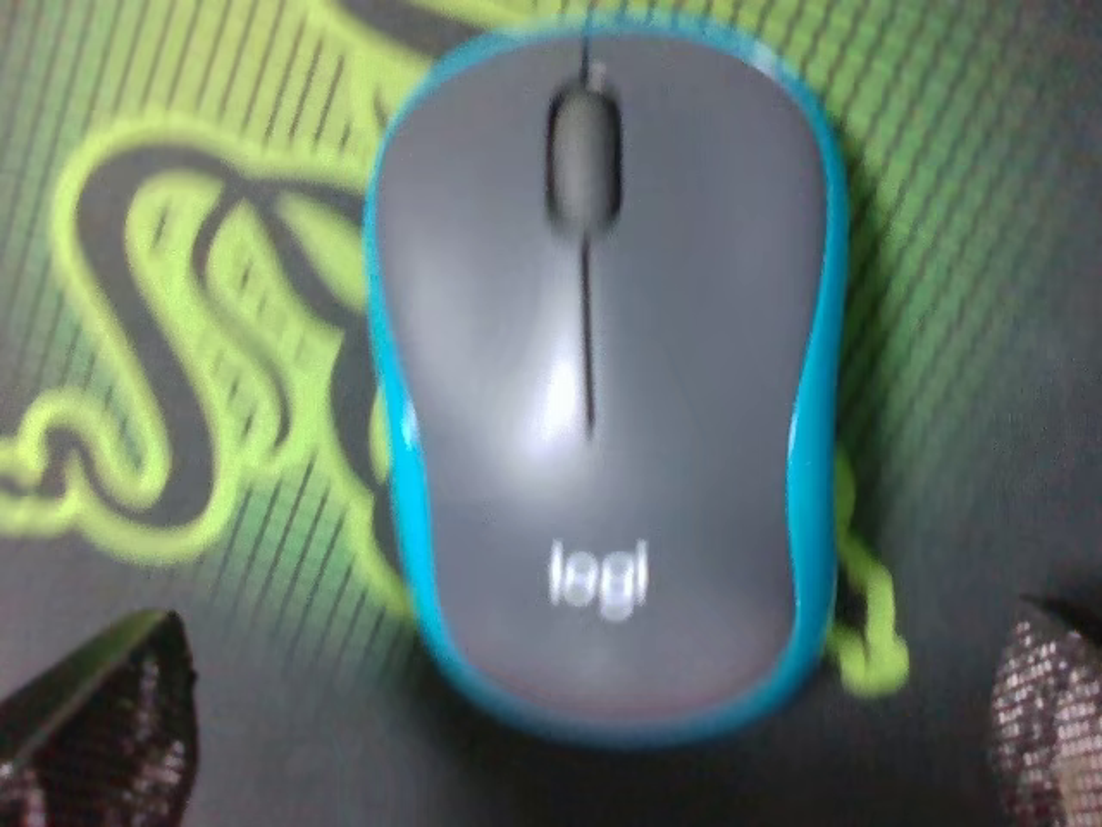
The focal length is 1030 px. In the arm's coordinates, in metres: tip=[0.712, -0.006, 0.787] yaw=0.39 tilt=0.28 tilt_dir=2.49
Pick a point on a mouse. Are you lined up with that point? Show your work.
Mouse: at (606, 198)
Spot straight below the gripper: (592, 665)
Offset right in the picture ≈ 0.001 m
Offset up in the picture ≈ 0.056 m
Picture right, in the arm's axes = (cos(yaw), sin(yaw)) = (cos(0.39), sin(0.39)) = (0.925, 0.380)
Picture up, in the arm's axes = (-sin(yaw), cos(yaw)) = (-0.380, 0.925)
Move = offset right · picture right + offset up · picture up = 0.001 · (0.925, 0.380) + 0.056 · (-0.380, 0.925) = (-0.020, 0.052) m
New position = tip + move = (0.712, -0.006) + (-0.020, 0.052) = (0.692, 0.046) m
Length of the move = √((-0.020)² + 0.052²) = 0.056 m
Lined up (within 0.02 m)? 0.056 ≥ 0.02, so no
